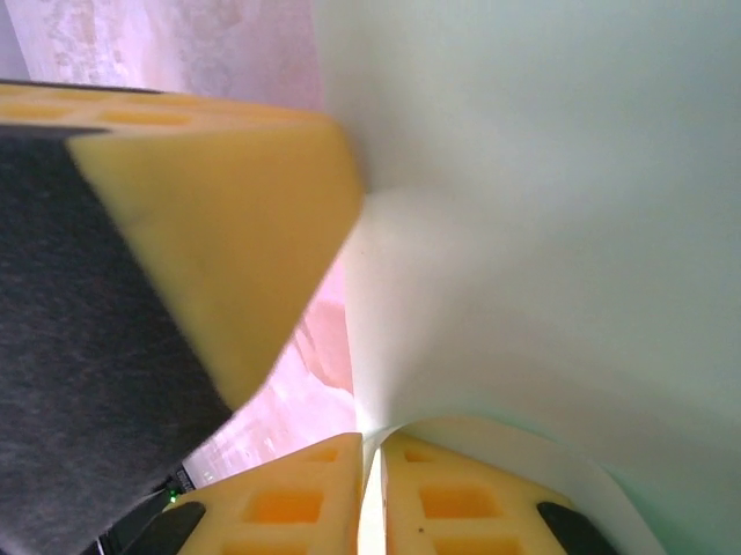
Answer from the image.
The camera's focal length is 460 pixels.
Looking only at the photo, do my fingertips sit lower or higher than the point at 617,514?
higher
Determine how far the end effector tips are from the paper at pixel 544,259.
5.8 centimeters
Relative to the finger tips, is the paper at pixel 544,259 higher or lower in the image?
higher
